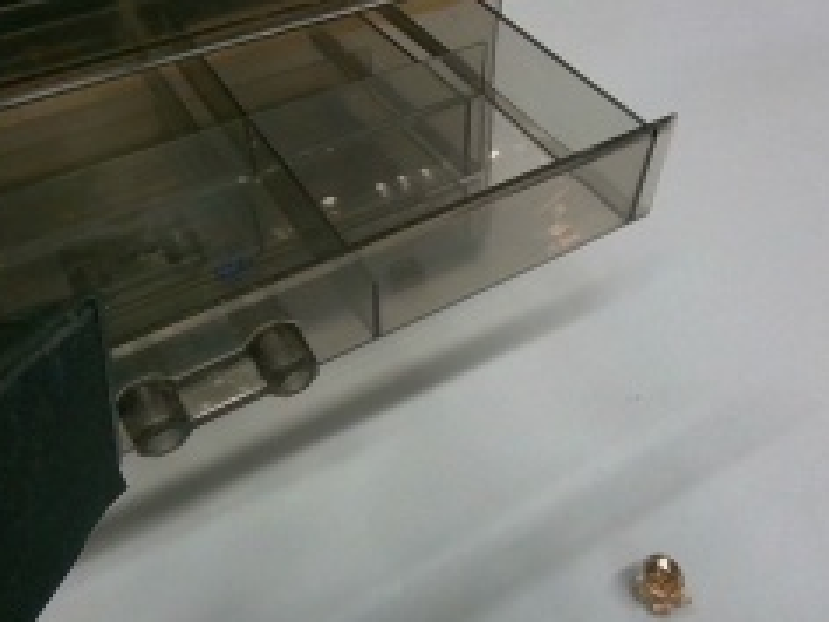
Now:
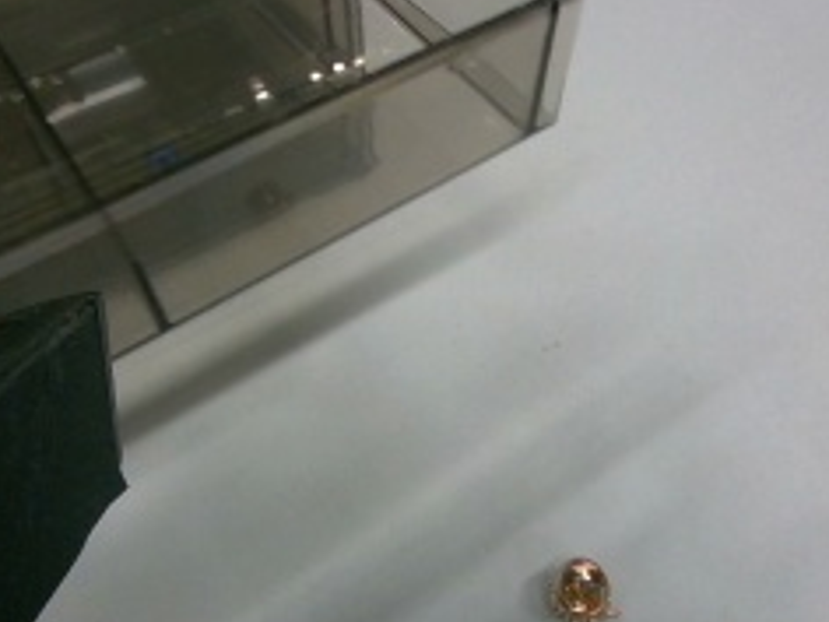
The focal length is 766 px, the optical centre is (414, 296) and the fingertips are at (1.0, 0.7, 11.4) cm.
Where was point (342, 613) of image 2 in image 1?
[466, 590]
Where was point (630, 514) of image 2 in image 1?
[700, 527]
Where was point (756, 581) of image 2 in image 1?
[804, 586]
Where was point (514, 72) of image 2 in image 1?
[620, 178]
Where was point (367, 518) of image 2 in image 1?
[485, 519]
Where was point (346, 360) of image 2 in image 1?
[465, 401]
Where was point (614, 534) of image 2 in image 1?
[687, 541]
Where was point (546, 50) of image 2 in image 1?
[646, 164]
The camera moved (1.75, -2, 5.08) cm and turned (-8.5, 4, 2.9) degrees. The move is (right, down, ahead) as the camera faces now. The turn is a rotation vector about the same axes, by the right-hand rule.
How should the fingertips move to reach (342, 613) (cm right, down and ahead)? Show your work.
In image 1: (466, 590)
Lens distortion: small
Without the rotation = (466, 590) rotated by (8.5, -4, -2.9) degrees = (423, 464)
Parallax in y = 464 − 613 = -149 px
Pixels from centre = 464 − 296 = 168 px
Depth = (focal length × move down − pixels from centre × move ahead) ÷ parallax = (766 × (-2) − 168 × 5.08) ÷ (-149) = (-1532 − 853.44) ÷ (-149) = -2385.44 ÷ (-149) = 16.0 cm
Right of the camera = (x − centre x) × depth ÷ focal length = (342 − 414) × 16.0 ÷ 766 = -1.5 cm
Down from the camera = (y − centre y) × depth ÷ focal length = (613 − 296) × 16.0 ÷ 766 = 6.6 cm
Offset = (right, down, depth) − fingertips = (-1.5, 6.6, 16.0) − (1.0, 0.7, 11.4) = (-2.5, 5.9, 4.6) cm
If I closed now, would that point be between the fingertips? no
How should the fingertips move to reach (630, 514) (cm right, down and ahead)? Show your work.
In image 1: (700, 527)
Lens distortion: small
Without the rotation = (700, 527) rotated by (8.5, -4, -2.9) degrees = (641, 391)
Parallax in y = 391 − 514 = -123 px
Pixels from centre = 391 − 296 = 95 px
Depth = (focal length × move down − pixels from centre × move ahead) ÷ parallax = (766 × (-2) − 95 × 5.08) ÷ (-123) = (-1532 − 482.6) ÷ (-123) = -2014.6 ÷ (-123) = 16.4 cm
Right of the camera = (x − centre x) × depth ÷ focal length = (630 − 414) × 16.4 ÷ 766 = 4.6 cm
Down from the camera = (y − centre y) × depth ÷ focal length = (514 − 296) × 16.4 ÷ 766 = 4.7 cm
Offset = (right, down, depth) − fingertips = (4.6, 4.7, 16.4) − (1.0, 0.7, 11.4) = (3.6, 4.0, 5.0) cm
If I closed now, would that point be between the fingertips? no
